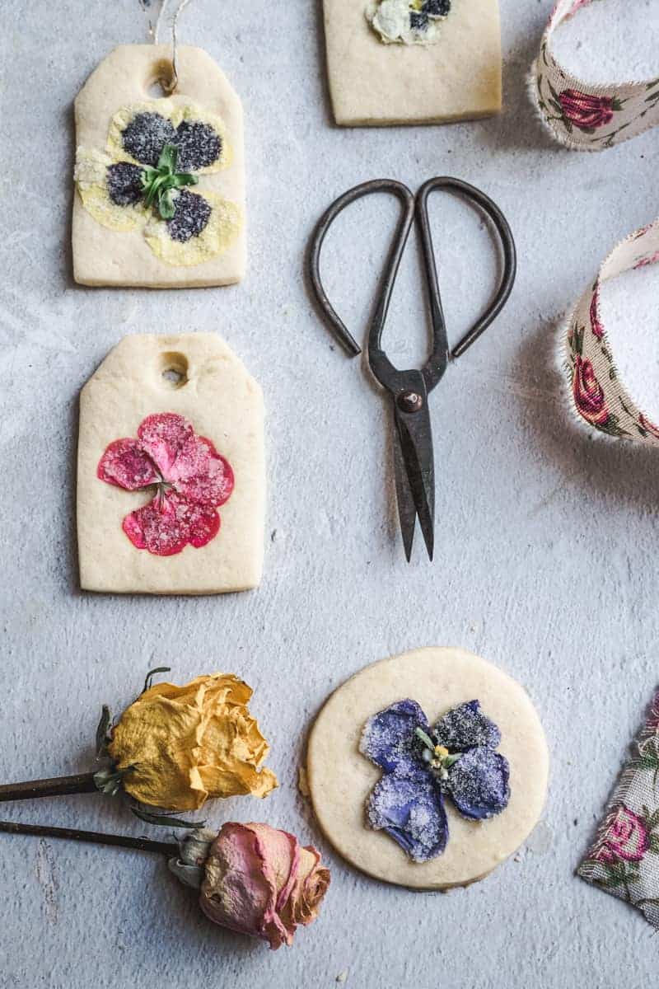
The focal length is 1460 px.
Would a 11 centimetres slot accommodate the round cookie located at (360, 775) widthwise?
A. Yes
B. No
A. Yes
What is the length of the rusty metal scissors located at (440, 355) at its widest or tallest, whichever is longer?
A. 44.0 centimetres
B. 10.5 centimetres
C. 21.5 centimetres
B. 10.5 centimetres
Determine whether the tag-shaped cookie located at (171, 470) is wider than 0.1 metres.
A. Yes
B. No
B. No
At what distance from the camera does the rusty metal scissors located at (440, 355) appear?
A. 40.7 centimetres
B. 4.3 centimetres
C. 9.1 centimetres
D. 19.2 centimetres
A. 40.7 centimetres
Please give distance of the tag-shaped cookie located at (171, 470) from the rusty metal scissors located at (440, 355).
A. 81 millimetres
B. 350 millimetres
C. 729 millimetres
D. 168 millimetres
A. 81 millimetres
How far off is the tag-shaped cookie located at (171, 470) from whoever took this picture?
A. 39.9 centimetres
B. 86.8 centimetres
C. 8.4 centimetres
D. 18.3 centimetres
A. 39.9 centimetres
